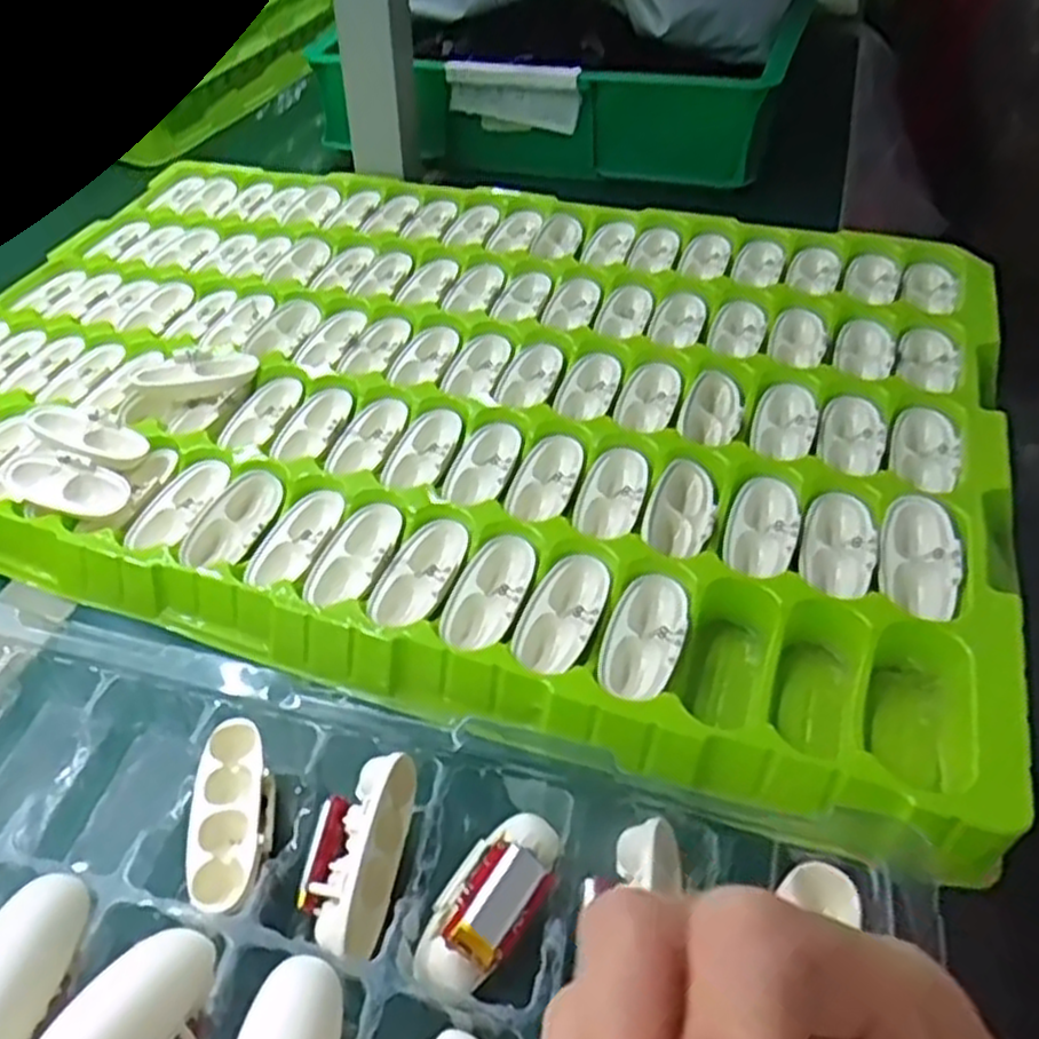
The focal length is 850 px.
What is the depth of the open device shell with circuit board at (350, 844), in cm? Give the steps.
Edges: (391, 752), (340, 959)
Actual size: about 6.8 cm
Apparent size = sqrt((391 - 340)^2 + (959 - 752)^2) = 213 px
Depth = focal length * actual size / apparent size = 850 * 6.8 / 213 = 27.1 cm
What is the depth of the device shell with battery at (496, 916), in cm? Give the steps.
Edges: (546, 820), (432, 987)
Actual size: about 6.1 cm
Apparent size = sqrt((546 - 432)^2 + (987 - 820)^2) = 202 px
Depth = focal length * actual size / apparent size = 850 * 6.1 / 202 = 25.7 cm
